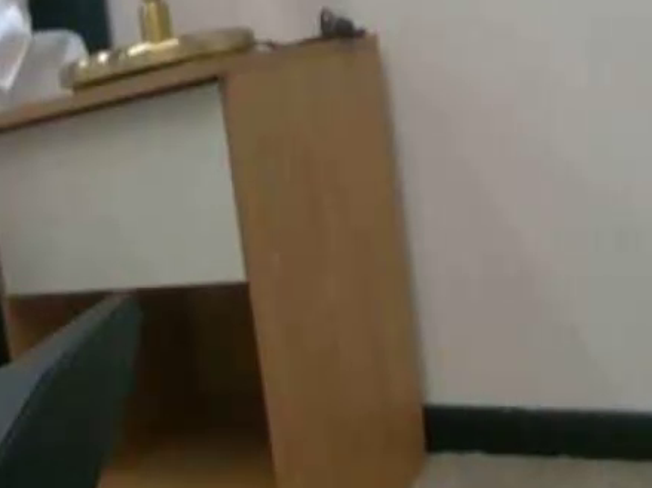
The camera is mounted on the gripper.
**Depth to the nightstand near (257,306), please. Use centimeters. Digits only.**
71.2

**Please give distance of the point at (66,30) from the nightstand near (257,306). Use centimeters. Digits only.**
62.8

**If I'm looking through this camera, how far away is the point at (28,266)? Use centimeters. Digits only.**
86.8

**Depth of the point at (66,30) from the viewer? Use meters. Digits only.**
1.152

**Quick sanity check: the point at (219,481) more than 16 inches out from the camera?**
Yes

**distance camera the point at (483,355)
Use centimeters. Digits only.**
95.8

